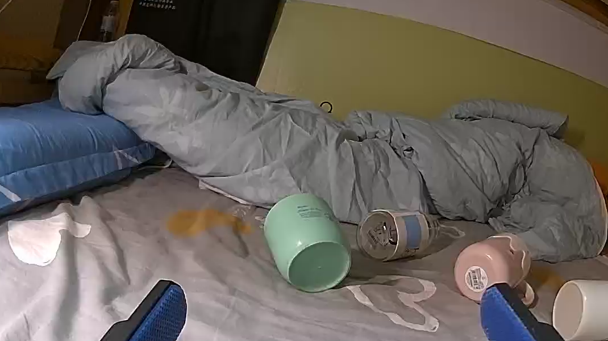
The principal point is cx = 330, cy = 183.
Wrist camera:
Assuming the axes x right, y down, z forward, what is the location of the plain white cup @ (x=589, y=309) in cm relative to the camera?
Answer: 28.2, 13.8, 28.4
